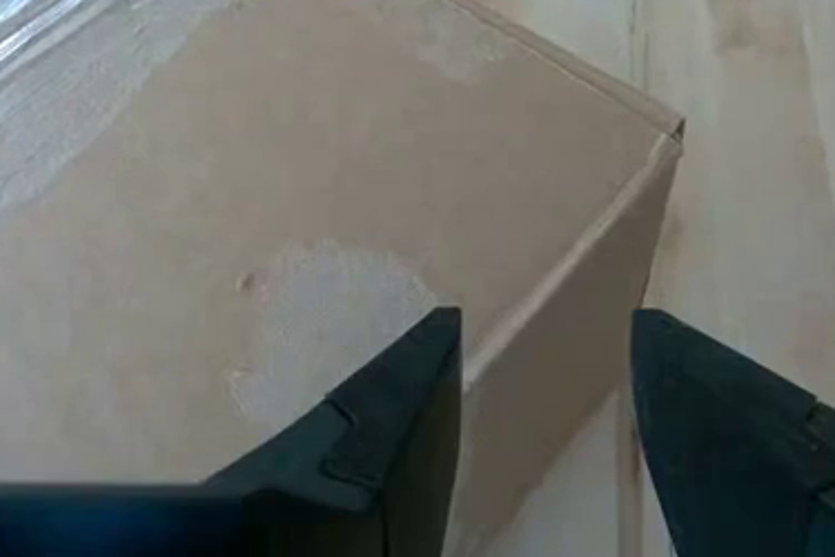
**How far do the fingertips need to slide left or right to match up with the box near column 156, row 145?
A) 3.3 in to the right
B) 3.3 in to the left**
B

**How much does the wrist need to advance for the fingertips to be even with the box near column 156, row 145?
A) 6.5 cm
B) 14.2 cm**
A

